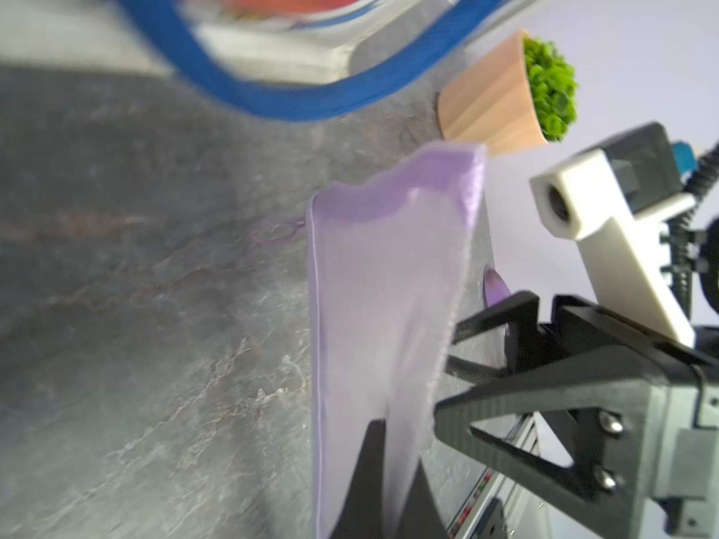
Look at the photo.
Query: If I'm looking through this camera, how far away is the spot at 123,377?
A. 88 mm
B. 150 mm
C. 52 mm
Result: B
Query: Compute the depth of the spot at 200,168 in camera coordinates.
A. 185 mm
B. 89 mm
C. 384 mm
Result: A
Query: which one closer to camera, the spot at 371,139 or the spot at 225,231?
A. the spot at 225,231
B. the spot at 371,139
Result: A
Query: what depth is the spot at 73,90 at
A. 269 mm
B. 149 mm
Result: B
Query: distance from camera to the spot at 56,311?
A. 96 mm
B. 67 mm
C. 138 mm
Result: C
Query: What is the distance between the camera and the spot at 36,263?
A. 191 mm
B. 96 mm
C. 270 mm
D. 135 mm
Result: D
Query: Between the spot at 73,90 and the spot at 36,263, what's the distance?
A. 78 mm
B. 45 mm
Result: A
